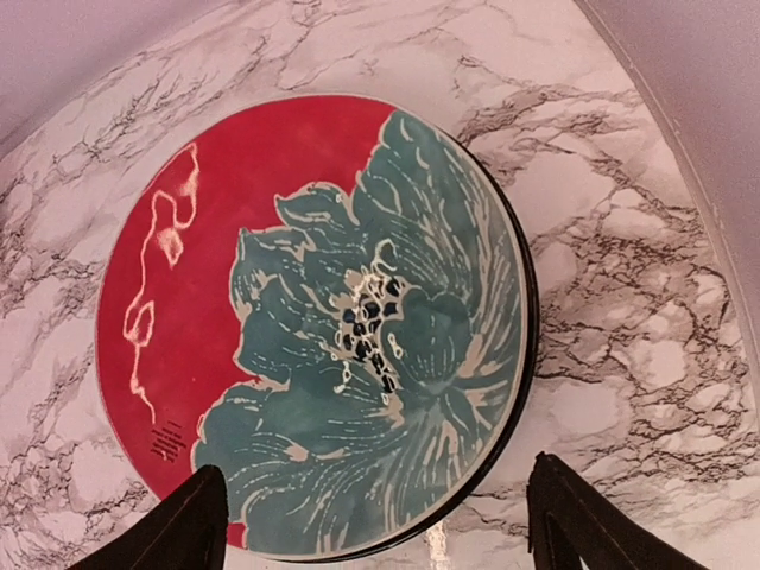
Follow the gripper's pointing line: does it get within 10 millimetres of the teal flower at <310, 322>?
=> no
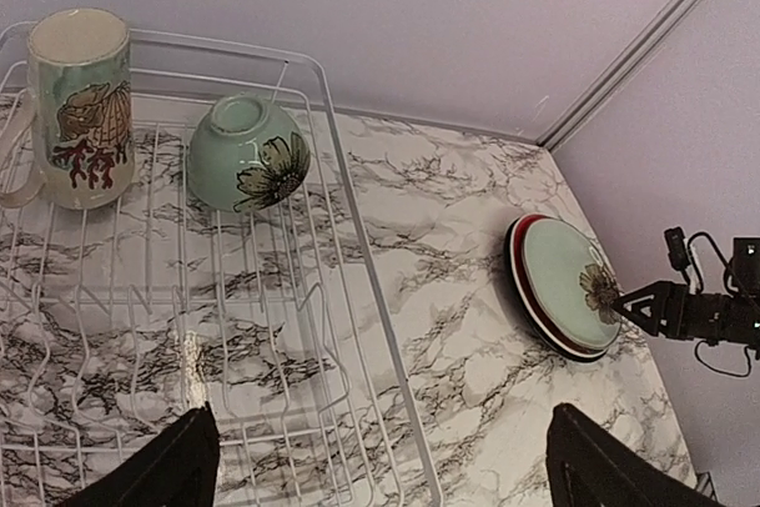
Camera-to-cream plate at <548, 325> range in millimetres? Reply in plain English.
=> The cream plate at <548, 325> sits about 450 millimetres away.
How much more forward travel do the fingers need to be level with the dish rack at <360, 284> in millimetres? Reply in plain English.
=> Close to 286 millimetres.
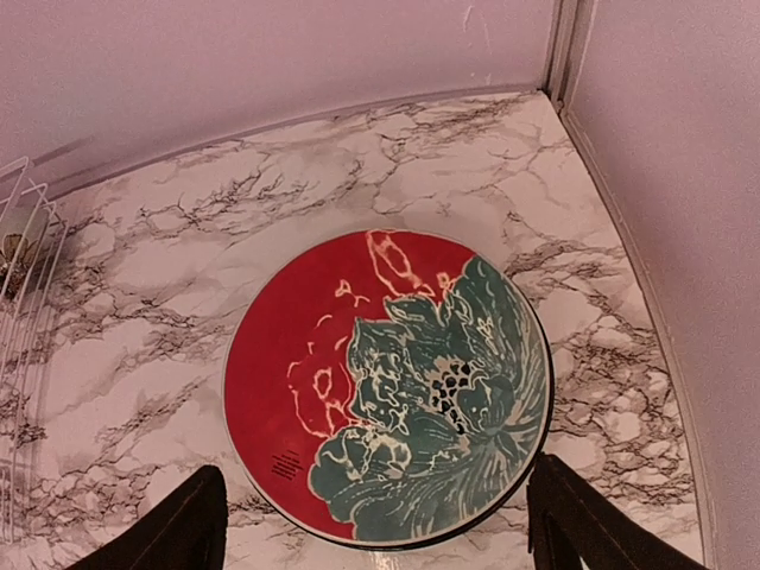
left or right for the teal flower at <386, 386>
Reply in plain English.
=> For the teal flower at <386, 386>, it's right.
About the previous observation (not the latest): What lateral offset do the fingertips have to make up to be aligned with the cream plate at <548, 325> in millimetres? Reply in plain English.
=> About 196 millimetres to the right.
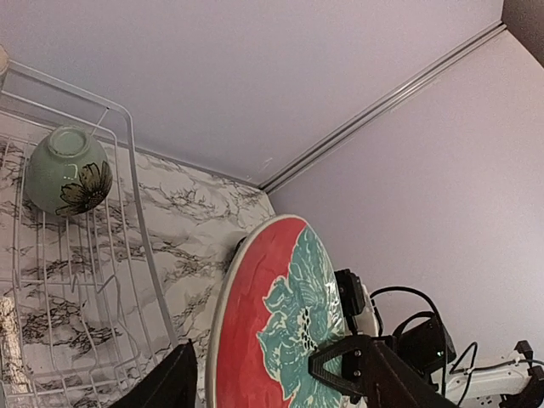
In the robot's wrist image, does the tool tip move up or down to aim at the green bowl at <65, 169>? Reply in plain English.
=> It has to go up to point at the green bowl at <65, 169>.
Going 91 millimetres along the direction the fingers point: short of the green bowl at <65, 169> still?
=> yes
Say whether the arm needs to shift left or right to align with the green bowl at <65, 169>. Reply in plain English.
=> The answer is left.
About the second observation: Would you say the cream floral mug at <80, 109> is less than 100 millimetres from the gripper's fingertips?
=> no
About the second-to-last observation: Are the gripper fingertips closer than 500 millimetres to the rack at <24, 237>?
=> yes
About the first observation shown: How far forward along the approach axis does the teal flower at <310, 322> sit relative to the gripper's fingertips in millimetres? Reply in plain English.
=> It's 89 millimetres.
